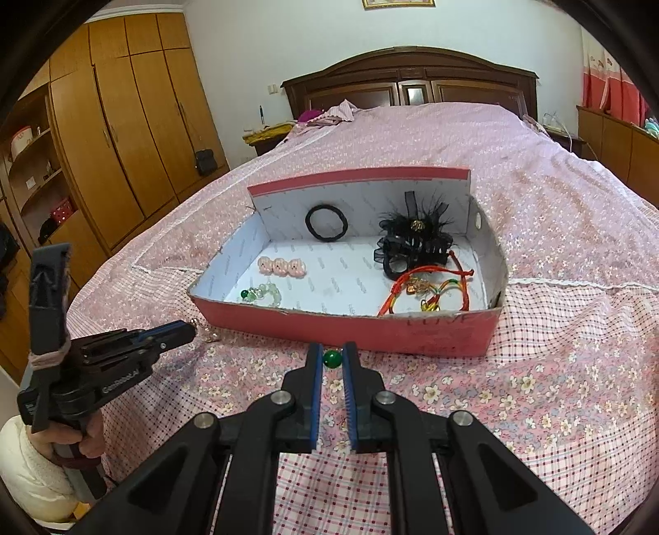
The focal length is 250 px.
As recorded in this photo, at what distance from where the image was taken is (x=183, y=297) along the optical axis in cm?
29.6

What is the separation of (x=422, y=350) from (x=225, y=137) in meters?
2.744

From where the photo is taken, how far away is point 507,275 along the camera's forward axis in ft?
0.470

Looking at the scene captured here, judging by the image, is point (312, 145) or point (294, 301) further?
point (312, 145)

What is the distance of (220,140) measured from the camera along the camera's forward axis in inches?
84.07

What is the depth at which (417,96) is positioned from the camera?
137.3 cm

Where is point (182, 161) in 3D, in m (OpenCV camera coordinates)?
(-1.306, -1.096, 1.753)

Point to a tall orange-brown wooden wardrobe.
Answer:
(124, 136)

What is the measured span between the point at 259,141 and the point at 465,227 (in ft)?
6.387

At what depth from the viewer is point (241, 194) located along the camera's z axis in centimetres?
60.2

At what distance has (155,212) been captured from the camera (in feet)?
5.310

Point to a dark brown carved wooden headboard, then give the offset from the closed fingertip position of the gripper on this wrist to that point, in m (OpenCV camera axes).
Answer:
[412, 80], offset (0.601, -1.536, 1.197)

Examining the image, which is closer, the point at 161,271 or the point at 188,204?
the point at 161,271

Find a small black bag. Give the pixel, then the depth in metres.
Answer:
(205, 161), 1.941 metres

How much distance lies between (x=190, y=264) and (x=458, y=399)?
1.311ft

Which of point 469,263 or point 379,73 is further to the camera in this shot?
point 379,73

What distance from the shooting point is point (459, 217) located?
0.246m

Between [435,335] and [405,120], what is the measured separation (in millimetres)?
1400

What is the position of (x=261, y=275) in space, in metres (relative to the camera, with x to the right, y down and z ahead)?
(-0.083, -0.012, 0.298)

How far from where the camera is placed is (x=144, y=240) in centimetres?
56.6
